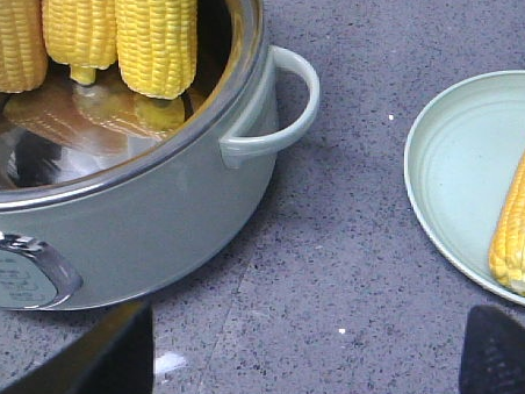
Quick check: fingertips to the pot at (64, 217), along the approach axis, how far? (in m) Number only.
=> 0.142
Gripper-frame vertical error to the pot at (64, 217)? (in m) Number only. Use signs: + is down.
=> 0.029
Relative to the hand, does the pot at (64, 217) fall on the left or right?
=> left
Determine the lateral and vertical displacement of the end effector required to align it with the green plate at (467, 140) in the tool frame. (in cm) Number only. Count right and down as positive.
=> 11.9, 4.0
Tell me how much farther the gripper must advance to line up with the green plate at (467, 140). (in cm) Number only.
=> 31.9
